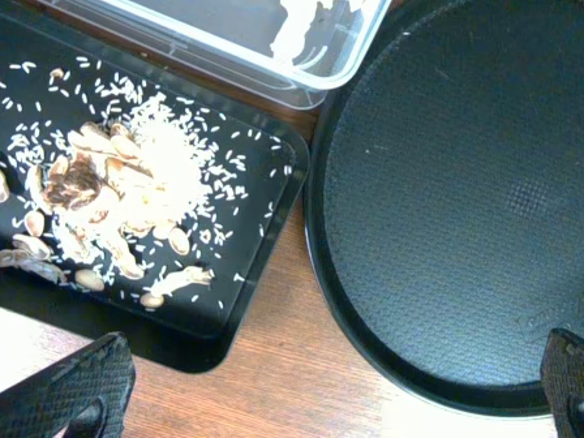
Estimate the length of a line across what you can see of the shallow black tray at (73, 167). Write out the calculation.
Actual size ≈ 19.4 cm
Edges: (12, 309), (124, 54)
Size in pixels = √((124 − 12)² + (309 − 54)²) = 279 px
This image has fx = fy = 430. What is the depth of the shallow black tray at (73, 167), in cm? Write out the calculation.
Distance = focal length × actual size ÷ size in pixels = 430 × 19.4 ÷ 279 = 29.9 cm
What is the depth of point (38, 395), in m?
0.07
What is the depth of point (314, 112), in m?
0.32
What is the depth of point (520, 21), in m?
0.33
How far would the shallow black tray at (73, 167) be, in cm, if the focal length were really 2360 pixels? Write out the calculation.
Distance = focal length × actual size ÷ size in pixels = 2360 × 19.4 ÷ 279 = 164.1 cm
